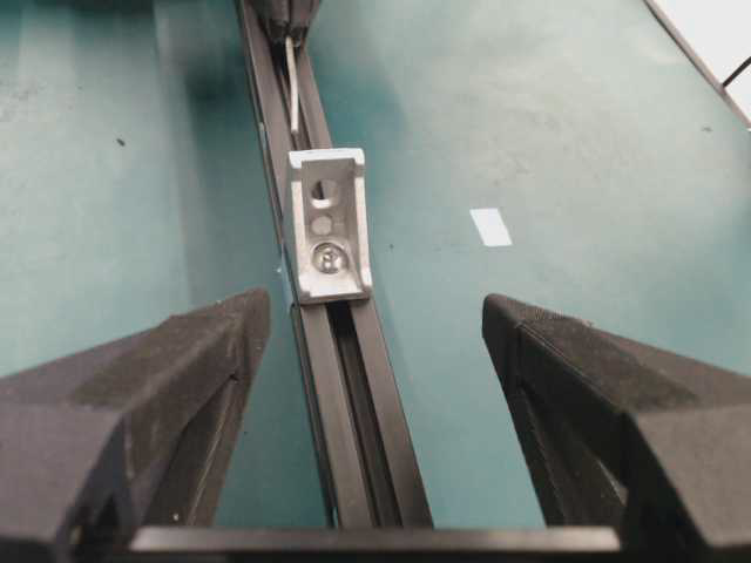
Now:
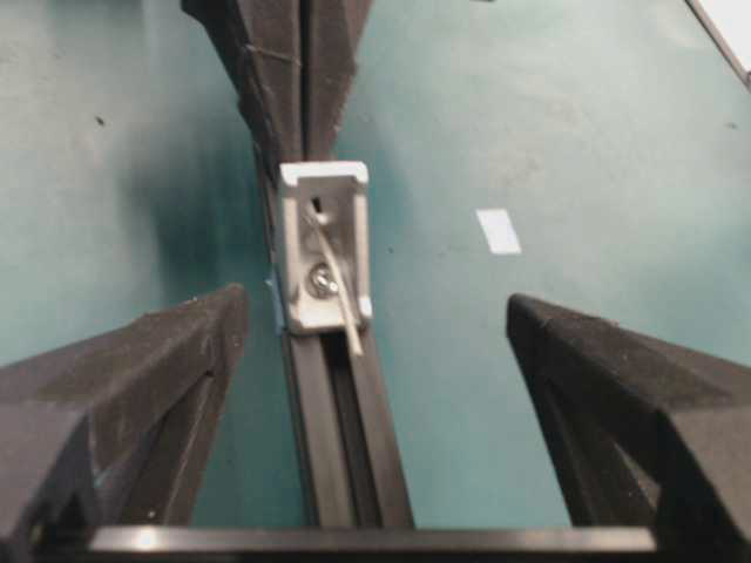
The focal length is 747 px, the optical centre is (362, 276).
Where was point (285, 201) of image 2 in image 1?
[291, 183]
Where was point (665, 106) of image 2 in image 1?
[644, 114]
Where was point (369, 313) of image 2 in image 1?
[370, 284]
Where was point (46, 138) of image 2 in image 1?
[72, 158]
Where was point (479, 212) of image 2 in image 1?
[472, 211]
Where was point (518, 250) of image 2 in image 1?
[509, 243]
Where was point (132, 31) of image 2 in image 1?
[147, 64]
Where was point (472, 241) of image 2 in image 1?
[467, 237]
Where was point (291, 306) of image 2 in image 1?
[299, 278]
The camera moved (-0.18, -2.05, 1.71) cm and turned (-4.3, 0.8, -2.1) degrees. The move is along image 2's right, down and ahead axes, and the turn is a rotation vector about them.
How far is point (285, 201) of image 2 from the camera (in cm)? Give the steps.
Same point in image 1: (291, 183)
Lens distortion: small
With the camera's turn undone = (291, 183) rotated by (4.3, -0.8, 2.1) degrees = (284, 122)
Shift in y = 122 - 201 = -79 px
Pixels from centre = 122 - 276 = -154 px
Depth = (focal length * move down - pixels from centre * move ahead) / shift = (747 * (-2.05) - (-154) * 1.71) / (-79) = (-1531.35 - (-263.34)) / (-79) = -1268.01 / (-79) = 16.1 cm
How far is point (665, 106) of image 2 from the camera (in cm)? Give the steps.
Same point in image 1: (644, 114)
Lens distortion: small
With the camera's turn undone = (644, 114) rotated by (4.3, -0.8, 2.1) degrees = (644, 66)
Shift in y = 66 - 106 = -40 px
Pixels from centre = 66 - 276 = -210 px
Depth = (focal length * move down - pixels from centre * move ahead) / shift = (747 * (-2.05) - (-210) * 1.71) / (-40) = (-1531.35 - (-359.1)) / (-40) = -1172.25 / (-40) = 29.3 cm
